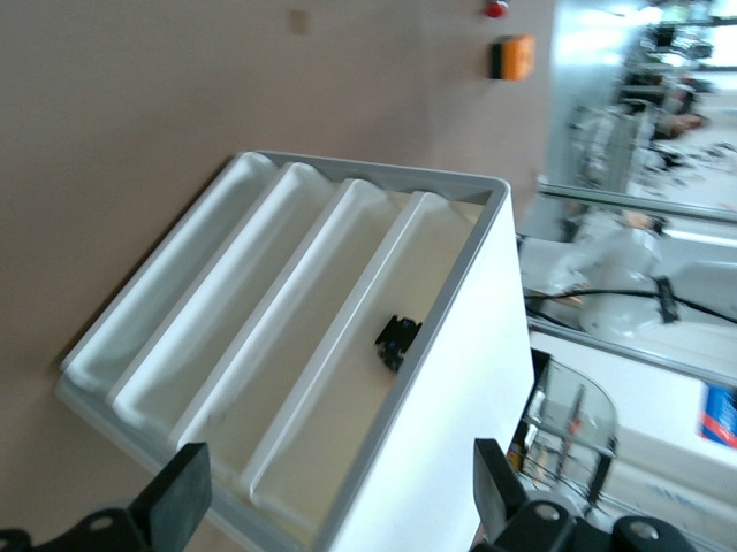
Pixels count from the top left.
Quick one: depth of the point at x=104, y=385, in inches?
14.1 in
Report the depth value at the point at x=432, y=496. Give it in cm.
33.0 cm
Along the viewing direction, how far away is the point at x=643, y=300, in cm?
77.2 cm
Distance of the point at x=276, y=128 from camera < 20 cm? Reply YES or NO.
NO
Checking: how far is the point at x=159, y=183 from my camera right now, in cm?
40.2 cm
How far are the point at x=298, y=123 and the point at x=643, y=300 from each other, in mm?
649 mm
